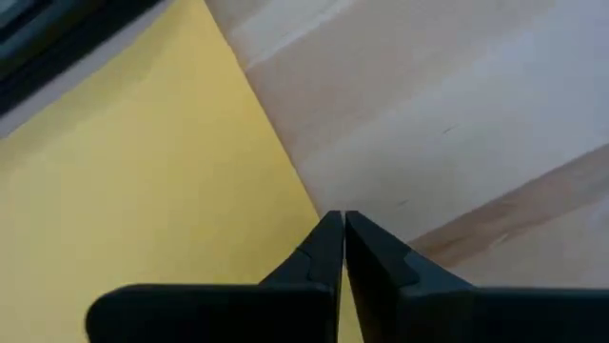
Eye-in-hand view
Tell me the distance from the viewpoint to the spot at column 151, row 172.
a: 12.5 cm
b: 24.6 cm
a
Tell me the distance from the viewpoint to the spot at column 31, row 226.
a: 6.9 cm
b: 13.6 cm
b
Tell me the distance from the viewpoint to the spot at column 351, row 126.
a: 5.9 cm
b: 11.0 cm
b
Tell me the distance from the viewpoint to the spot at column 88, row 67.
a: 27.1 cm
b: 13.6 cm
b
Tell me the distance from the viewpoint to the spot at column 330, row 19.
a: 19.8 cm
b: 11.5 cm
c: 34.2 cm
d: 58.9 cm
b
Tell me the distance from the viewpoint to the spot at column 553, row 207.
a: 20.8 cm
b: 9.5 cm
b
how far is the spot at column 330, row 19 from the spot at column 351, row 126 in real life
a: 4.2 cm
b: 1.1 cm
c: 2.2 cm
a
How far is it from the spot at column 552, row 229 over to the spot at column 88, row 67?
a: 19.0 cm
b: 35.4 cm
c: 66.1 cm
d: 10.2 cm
a
